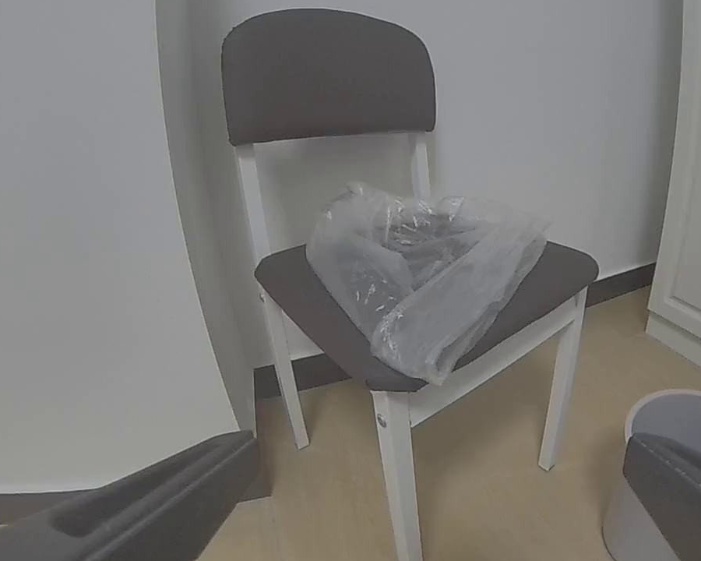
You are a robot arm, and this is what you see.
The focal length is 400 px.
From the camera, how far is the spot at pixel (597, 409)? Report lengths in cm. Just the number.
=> 78.2
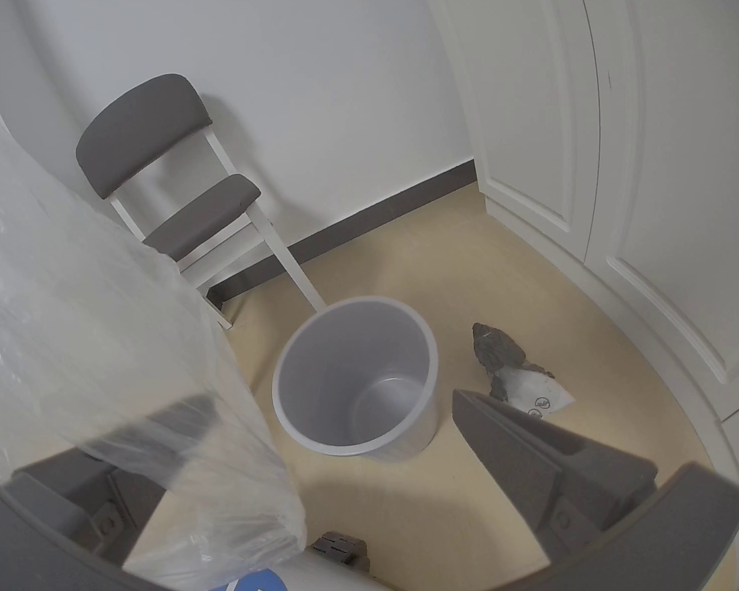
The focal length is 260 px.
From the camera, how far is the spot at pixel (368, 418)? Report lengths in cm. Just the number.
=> 50.9
